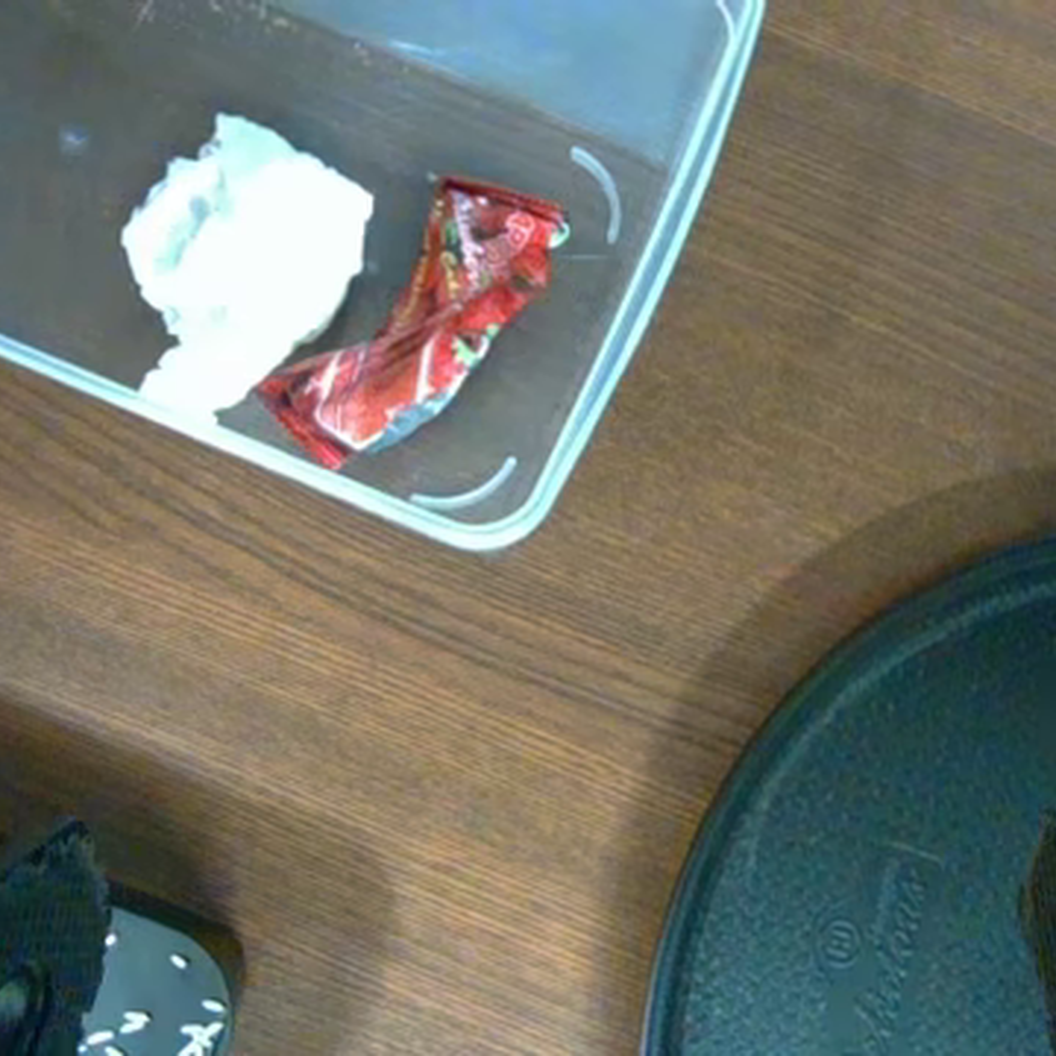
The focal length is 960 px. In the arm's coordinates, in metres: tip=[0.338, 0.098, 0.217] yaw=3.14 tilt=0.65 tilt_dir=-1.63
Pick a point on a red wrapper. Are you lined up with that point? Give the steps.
Red wrapper: at (350, 397)
Where the gripper would land, going straight down: (536, 763)
Offset right in the picture ≈ -0.060 m
Offset up in the picture ≈ 0.113 m
Picture right, in the arm's axes = (cos(yaw), sin(yaw)) = (cos(3.14), sin(3.14)) = (-1.000, 0.002)
Picture up, in the arm's axes = (-sin(yaw), cos(yaw)) = (-0.002, -1.000)
Move = offset right × picture right + offset up × picture up = -0.060 × (-1.000, 0.002) + 0.113 × (-0.002, -1.000) = (0.060, -0.113) m
Goal = tip + move = (0.338, 0.098) + (0.060, -0.113) = (0.398, -0.015) m
Length of the move = √(0.060² + (-0.113)²) = 0.128 m
Lined up (within 0.02 m)? 0.128 ≥ 0.02, so no
